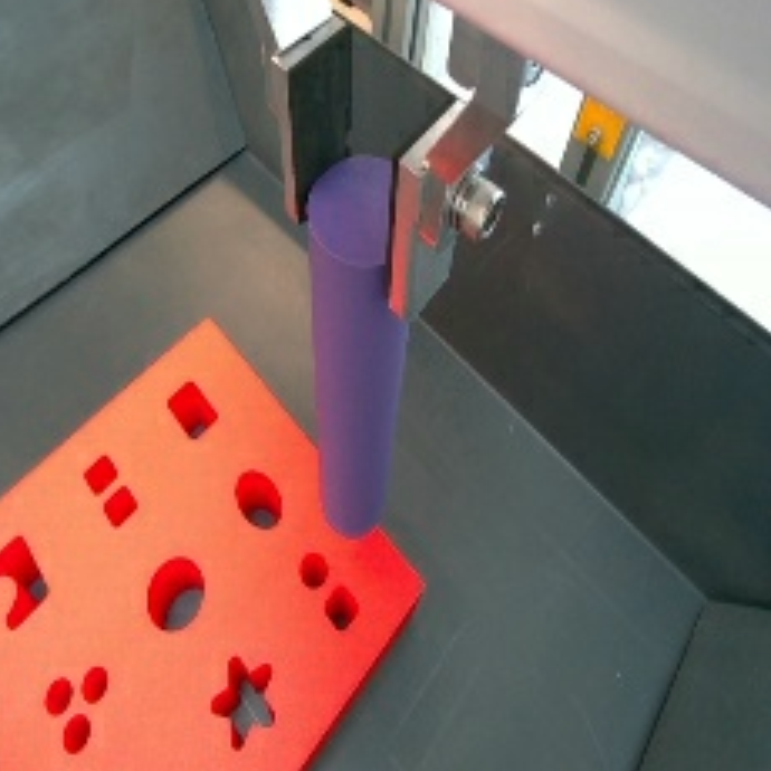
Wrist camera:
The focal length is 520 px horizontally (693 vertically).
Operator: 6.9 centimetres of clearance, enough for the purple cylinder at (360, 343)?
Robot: Yep.
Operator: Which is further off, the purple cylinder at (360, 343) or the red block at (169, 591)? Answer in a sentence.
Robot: Of the purple cylinder at (360, 343) and the red block at (169, 591), the one farther from the camera is the red block.
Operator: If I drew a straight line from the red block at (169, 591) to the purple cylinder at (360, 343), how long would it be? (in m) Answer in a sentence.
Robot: Going straight from the red block at (169, 591) to the purple cylinder at (360, 343) covers 0.253 metres.
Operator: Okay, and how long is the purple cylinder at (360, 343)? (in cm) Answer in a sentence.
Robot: Physically, the purple cylinder at (360, 343) is about 15.1 centimetres in length.
